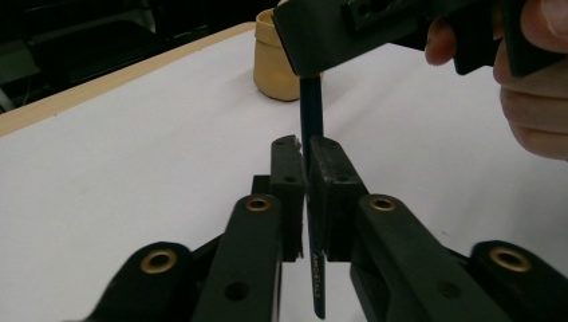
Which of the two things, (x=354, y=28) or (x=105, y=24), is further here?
(x=105, y=24)

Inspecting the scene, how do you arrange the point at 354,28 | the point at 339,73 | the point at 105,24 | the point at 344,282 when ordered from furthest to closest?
1. the point at 105,24
2. the point at 339,73
3. the point at 344,282
4. the point at 354,28

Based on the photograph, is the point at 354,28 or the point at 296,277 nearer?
the point at 354,28

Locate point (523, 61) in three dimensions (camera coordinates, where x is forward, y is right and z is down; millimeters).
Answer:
(107, 89, -37)

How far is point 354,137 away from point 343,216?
202mm

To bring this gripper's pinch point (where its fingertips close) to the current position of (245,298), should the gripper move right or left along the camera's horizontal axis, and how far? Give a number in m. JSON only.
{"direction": "left", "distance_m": 0.016}

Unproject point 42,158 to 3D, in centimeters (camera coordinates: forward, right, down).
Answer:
(26.7, -22.4, -0.2)

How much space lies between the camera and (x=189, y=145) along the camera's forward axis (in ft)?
0.90

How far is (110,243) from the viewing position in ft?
0.65

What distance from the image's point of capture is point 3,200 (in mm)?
231

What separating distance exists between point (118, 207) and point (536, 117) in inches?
10.37

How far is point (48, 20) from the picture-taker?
1.22 m

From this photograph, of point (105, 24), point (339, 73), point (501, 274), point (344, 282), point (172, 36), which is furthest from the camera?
point (105, 24)

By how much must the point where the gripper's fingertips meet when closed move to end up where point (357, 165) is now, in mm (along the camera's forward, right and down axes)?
(134, 52, -4)

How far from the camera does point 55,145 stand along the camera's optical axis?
280 millimetres

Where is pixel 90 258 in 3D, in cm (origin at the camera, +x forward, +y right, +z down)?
(19.2, -12.9, 6.5)

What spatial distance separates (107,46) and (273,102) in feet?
3.35

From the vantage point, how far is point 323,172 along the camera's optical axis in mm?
84

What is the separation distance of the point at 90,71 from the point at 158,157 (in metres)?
0.93

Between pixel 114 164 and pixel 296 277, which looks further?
pixel 114 164

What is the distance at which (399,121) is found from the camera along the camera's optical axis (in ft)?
0.96

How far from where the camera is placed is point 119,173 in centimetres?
24.9

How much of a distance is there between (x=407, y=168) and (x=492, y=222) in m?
0.07

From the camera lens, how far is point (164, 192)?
232 millimetres

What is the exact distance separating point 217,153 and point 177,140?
4.7 cm

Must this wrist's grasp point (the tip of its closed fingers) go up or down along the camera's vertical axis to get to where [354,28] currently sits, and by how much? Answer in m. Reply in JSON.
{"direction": "up", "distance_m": 0.049}

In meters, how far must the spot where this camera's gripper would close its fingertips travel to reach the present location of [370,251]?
0.05
